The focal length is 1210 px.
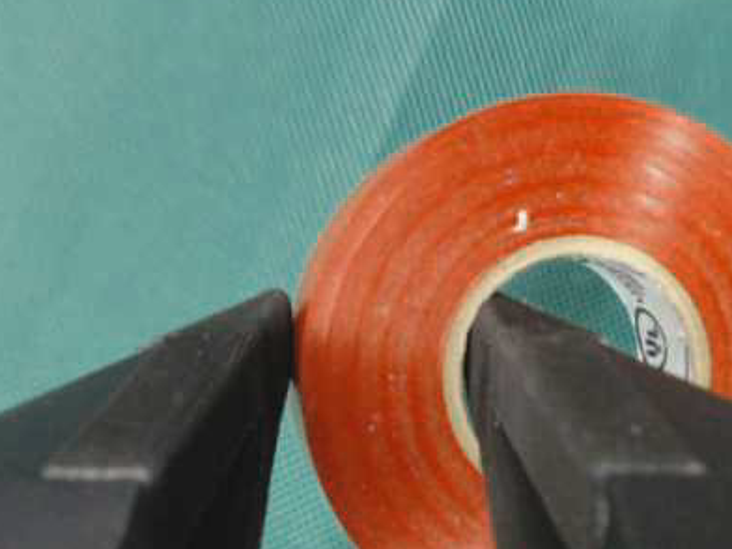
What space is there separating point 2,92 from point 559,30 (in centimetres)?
9.6

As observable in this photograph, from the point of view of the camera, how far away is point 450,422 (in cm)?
14.4

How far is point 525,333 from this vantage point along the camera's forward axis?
0.432 feet

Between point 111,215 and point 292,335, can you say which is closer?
point 292,335

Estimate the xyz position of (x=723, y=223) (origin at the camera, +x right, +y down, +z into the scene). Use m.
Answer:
(0.043, -0.006, 0.147)

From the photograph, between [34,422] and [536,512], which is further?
[536,512]

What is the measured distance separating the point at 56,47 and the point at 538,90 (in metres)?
0.083

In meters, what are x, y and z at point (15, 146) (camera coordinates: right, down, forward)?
(-0.056, -0.020, 0.194)

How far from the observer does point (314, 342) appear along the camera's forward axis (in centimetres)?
14.2

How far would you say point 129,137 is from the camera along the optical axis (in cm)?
19.9

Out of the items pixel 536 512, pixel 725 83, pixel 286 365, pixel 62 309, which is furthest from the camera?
pixel 725 83

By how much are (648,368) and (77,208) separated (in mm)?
110

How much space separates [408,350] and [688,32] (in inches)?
4.35

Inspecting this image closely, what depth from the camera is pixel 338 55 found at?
20.8cm

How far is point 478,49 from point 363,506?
0.322 ft

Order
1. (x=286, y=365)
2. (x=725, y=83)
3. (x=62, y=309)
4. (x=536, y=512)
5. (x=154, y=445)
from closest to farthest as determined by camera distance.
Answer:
(x=154, y=445) < (x=536, y=512) < (x=286, y=365) < (x=62, y=309) < (x=725, y=83)

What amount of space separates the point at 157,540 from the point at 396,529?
0.057m

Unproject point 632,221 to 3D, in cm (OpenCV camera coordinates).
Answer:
(3.2, -0.6, 14.4)

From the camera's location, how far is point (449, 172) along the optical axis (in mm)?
141

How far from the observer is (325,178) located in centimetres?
20.6

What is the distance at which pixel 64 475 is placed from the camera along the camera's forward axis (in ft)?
0.293

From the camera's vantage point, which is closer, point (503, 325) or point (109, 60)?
point (503, 325)

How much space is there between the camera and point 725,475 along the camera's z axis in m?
0.089
